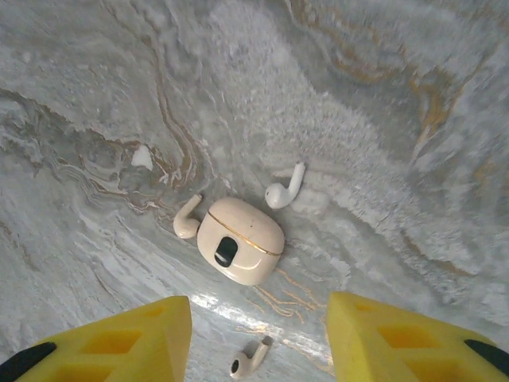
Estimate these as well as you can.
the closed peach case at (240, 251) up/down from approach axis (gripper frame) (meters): 0.036 down
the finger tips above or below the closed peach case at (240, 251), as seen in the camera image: below
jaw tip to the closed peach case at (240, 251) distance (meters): 0.087
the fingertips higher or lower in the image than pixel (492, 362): higher
